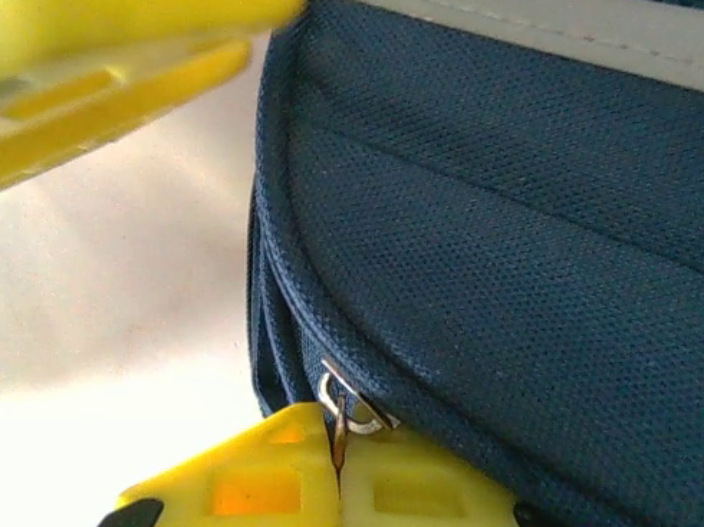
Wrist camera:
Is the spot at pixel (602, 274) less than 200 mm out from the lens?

Yes

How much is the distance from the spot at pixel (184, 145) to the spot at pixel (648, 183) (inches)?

The distance is about 7.5 in.

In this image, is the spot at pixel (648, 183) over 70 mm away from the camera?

Yes

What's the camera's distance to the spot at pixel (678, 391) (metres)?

Depth: 0.085 m.

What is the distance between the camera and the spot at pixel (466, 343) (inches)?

The camera is 3.6 in from the spot at pixel (466, 343).

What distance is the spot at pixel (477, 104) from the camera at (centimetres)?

That's 10.2 cm.

